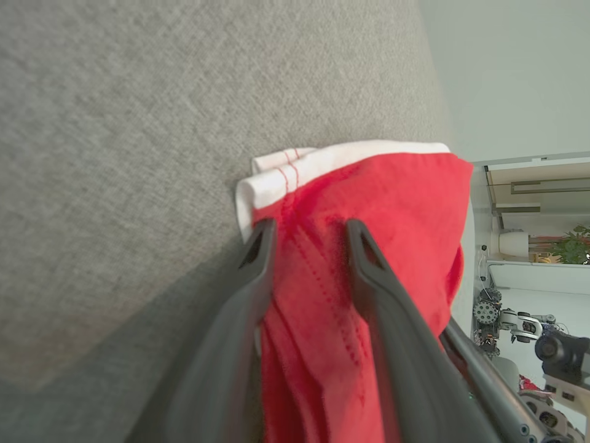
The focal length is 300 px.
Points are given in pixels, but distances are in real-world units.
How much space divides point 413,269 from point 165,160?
0.324 feet

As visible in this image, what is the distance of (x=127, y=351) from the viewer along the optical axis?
74 millimetres

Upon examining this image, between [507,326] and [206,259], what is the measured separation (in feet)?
9.260

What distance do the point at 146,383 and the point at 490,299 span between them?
2.836 metres

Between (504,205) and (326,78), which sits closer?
(326,78)

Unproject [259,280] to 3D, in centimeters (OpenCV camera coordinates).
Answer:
(-0.9, 1.5, 7.9)

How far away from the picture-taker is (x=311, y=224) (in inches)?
4.00

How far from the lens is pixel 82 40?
0.055 m

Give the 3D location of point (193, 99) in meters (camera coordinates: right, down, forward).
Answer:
(-0.026, -0.031, 0.076)

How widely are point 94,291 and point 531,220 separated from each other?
4.172 meters

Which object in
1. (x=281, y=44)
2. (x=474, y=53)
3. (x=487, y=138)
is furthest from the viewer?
(x=487, y=138)

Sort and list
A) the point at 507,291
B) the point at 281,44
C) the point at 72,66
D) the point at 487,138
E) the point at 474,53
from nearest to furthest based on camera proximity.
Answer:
1. the point at 72,66
2. the point at 281,44
3. the point at 474,53
4. the point at 487,138
5. the point at 507,291

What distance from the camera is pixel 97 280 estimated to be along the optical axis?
0.218 feet

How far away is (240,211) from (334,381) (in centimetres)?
5.9

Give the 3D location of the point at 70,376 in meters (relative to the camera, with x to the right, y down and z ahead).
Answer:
(-0.049, 0.034, 0.066)

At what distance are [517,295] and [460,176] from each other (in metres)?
3.415

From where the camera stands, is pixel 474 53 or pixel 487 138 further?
pixel 487 138

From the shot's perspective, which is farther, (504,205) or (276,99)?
(504,205)

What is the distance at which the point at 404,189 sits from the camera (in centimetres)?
12.6

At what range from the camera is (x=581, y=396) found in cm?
18.8

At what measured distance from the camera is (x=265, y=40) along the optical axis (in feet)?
0.302

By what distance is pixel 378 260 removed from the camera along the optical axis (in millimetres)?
88

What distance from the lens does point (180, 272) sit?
0.080 m
